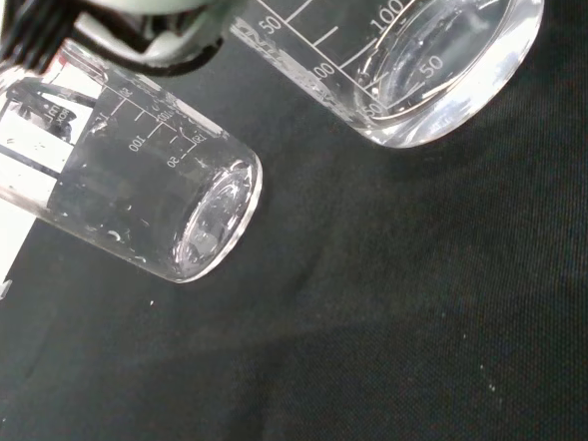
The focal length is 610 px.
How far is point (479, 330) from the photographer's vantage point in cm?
11.9

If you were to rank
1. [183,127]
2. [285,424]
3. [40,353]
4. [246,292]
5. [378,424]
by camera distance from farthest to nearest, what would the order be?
[40,353], [183,127], [246,292], [285,424], [378,424]

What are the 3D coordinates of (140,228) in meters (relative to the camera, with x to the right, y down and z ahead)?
(-0.055, 0.003, 0.218)

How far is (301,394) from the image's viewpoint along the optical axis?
15.1cm

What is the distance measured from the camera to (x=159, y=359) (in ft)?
0.729

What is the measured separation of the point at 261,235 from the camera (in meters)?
0.210

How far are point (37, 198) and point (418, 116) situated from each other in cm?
12.6

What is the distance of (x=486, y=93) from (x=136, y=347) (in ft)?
0.546

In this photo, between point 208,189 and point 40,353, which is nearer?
point 208,189

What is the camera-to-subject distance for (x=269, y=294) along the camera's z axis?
7.35 inches

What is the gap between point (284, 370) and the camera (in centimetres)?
16.1

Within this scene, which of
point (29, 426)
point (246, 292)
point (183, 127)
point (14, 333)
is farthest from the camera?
point (14, 333)

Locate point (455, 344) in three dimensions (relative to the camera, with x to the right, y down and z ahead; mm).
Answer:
(32, 25, 122)

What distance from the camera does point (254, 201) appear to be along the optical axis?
22.4 centimetres

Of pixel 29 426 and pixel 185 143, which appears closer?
pixel 185 143

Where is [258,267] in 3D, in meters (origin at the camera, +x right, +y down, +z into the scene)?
(-0.012, 0.016, 0.200)

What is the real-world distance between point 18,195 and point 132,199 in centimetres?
3.6

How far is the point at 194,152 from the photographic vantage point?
8.67 inches

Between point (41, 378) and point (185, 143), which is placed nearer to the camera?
point (185, 143)

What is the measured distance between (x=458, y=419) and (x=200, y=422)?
0.299 ft

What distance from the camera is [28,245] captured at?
525mm

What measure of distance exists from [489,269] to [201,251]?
124 mm

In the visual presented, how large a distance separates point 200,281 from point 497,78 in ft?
0.428
